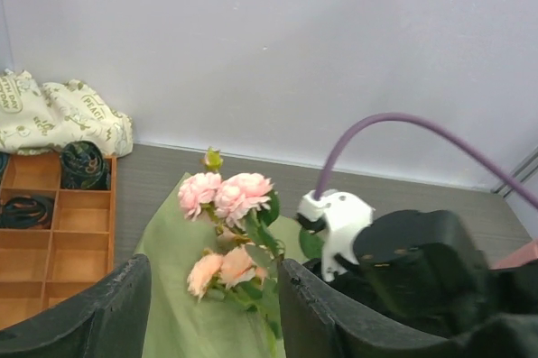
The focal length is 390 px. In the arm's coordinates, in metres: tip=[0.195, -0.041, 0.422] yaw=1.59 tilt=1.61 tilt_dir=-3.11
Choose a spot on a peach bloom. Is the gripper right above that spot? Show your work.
Peach bloom: at (207, 266)
Spot straight below the gripper: below the picture
Offset right in the picture ≈ 0.064 m
Offset up in the picture ≈ 0.250 m
Picture right, in the arm's axes = (cos(yaw), sin(yaw)) = (cos(1.59), sin(1.59)) = (-0.019, 1.000)
Picture up, in the arm's axes = (-sin(yaw), cos(yaw)) = (-1.000, -0.019)
Move = offset right · picture right + offset up · picture up = 0.064 · (-0.019, 1.000) + 0.250 · (-1.000, -0.019) = (-0.251, 0.059) m
Goal = tip + move = (0.195, -0.041) + (-0.251, 0.059) = (-0.056, 0.018) m
Distance to move = √((-0.251)² + 0.059²) = 0.258 m
Lined up (within 0.02 m)? 0.258 ≥ 0.02, so no
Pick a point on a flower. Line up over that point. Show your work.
Flower: at (199, 187)
Spot straight below the gripper: below the picture
Offset right in the picture ≈ 0.024 m
Offset up in the picture ≈ 0.258 m
Picture right, in the arm's axes = (cos(yaw), sin(yaw)) = (cos(1.59), sin(1.59)) = (-0.019, 1.000)
Picture up, in the arm's axes = (-sin(yaw), cos(yaw)) = (-1.000, -0.019)
Move = offset right · picture right + offset up · picture up = 0.024 · (-0.019, 1.000) + 0.258 · (-1.000, -0.019) = (-0.258, 0.019) m
Goal = tip + move = (0.195, -0.041) + (-0.258, 0.019) = (-0.063, -0.022) m
Distance to move = √((-0.258)² + 0.019²) = 0.259 m
Lined up already (within 0.02 m)? 0.259 ≥ 0.02, so no
